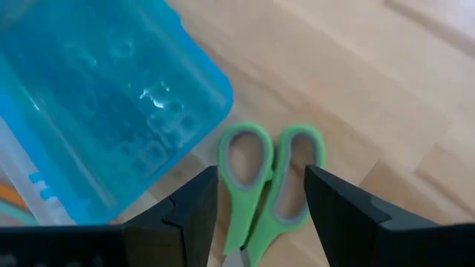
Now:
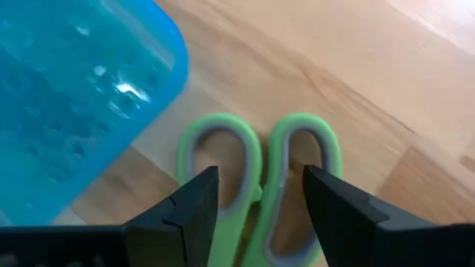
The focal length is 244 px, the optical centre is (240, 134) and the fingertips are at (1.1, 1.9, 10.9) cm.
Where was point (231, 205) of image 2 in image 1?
[253, 183]
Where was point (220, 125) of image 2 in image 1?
[247, 130]
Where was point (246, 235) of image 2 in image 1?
[261, 202]
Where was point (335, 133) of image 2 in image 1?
[323, 140]
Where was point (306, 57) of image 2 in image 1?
[308, 94]
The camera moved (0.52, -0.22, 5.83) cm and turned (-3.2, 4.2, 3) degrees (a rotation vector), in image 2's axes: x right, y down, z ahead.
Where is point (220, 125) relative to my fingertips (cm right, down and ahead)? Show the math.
In image 1: (247, 130)
Lens distortion: small
With the camera's turn undone = (247, 130) rotated by (3.2, -4.2, -3) degrees = (229, 116)
Shift in x = 229 − 220 = 9 px, too small to triangulate
Depth by eye ≈ 11.5 cm
Right of the camera = (x − centre x) × depth / focal length = (220 − 240) × 11.5 / 244 = -0.9 cm
Down from the camera = (y − centre y) × depth / focal length = (125 − 134) × 11.5 / 244 = -0.4 cm
Offset = (right, down, depth) − fingertips = (-0.9, -0.4, 11.5) − (1.1, 1.9, 10.9) = (-2.0, -2.3, 0.6) cm
Between the fingers? no
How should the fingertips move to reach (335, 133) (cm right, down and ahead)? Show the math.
In image 1: (323, 140)
Lens distortion: too large to triangulate
Depth by eye ≈ 11.5 cm
Right of the camera = (x − centre x) × depth / focal length = (335 − 240) × 11.5 / 244 = 4.5 cm
Down from the camera = (y − centre y) × depth / focal length = (133 − 134) × 11.5 / 244 = 0.0 cm
Offset = (right, down, depth) − fingertips = (4.5, 0.0, 11.5) − (1.1, 1.9, 10.9) = (3.4, -1.9, 0.6) cm
Between the fingers? maybe
